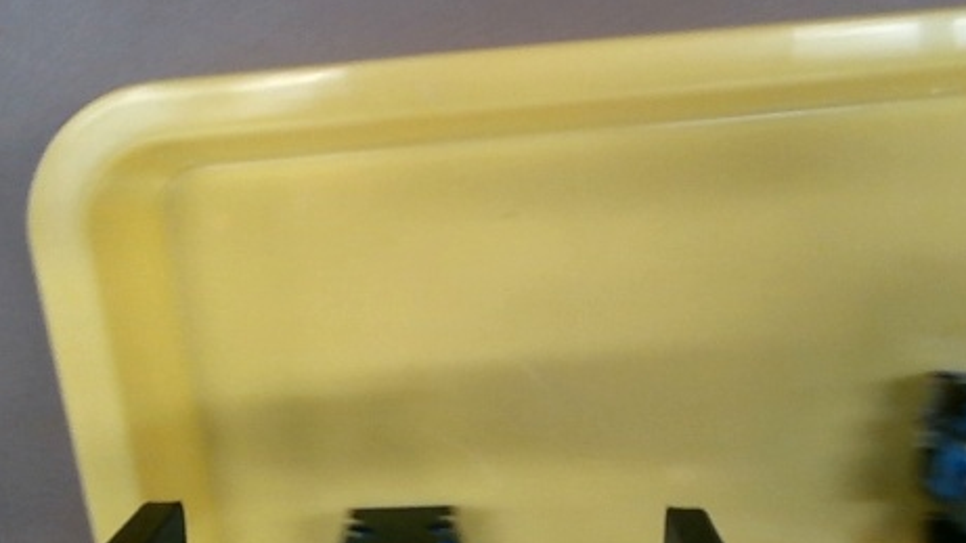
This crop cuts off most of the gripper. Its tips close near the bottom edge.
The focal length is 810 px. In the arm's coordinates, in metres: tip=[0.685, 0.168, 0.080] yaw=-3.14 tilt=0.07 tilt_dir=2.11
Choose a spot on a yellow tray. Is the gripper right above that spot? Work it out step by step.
Yellow tray: pixel (558, 290)
Spot straight below the gripper: (439, 380)
Gap right in the image ~ 0.036 m
Gap up in the image ~ 0.027 m
Image right, in the arm's axes = (cos(yaw), sin(yaw)) = (cos(-3.14), sin(-3.14)) = (-1.000, -0.002)
Image up, in the arm's axes = (-sin(yaw), cos(yaw)) = (0.002, -1.000)
Move = gap right * image right + gap up * image up = 0.036 * (-1.000, -0.002) + 0.027 * (0.002, -1.000) = (-0.036, -0.027) m
Goal = tip + move = (0.685, 0.168) + (-0.036, -0.027) = (0.649, 0.141) m
Length of the move = sqrt((-0.036)**2 + (-0.027)**2) = 0.045 m
Lined up (within 0.02 m)? 0.045 >= 0.02, so no
